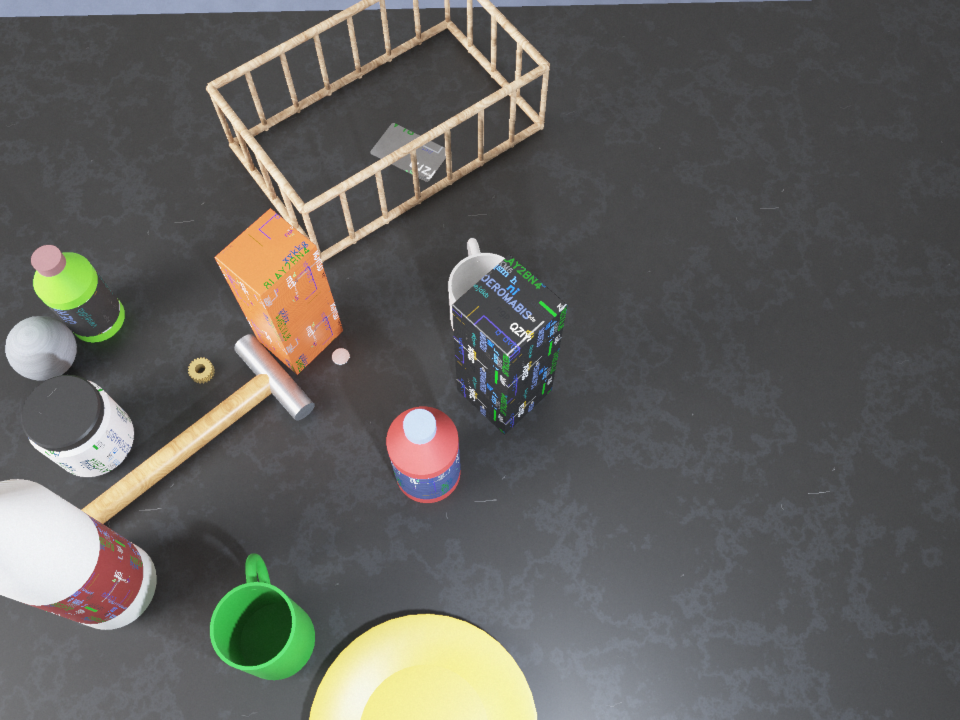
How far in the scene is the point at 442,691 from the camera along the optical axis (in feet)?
2.976

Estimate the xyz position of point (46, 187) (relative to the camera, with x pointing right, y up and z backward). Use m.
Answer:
(-0.530, 0.211, -1.143)

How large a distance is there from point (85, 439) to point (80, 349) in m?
0.174

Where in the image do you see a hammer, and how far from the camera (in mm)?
(208, 427), 994 mm

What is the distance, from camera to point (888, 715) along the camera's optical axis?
2.958 ft

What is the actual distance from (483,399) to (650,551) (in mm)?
233

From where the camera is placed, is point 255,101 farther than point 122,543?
Yes

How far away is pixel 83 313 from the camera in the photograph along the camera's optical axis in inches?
39.40

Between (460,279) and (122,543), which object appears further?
(460,279)

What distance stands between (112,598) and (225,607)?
0.107m

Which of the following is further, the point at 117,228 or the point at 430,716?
the point at 117,228

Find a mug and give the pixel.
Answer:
[261, 627]

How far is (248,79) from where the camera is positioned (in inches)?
42.84

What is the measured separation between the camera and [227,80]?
1.066 meters

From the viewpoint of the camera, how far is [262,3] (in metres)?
2.398

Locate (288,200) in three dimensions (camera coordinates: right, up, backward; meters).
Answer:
(-0.215, 0.179, -1.052)

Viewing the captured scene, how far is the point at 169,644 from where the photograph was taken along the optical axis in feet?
3.048

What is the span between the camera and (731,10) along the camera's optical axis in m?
1.253

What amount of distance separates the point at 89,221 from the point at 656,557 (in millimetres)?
766
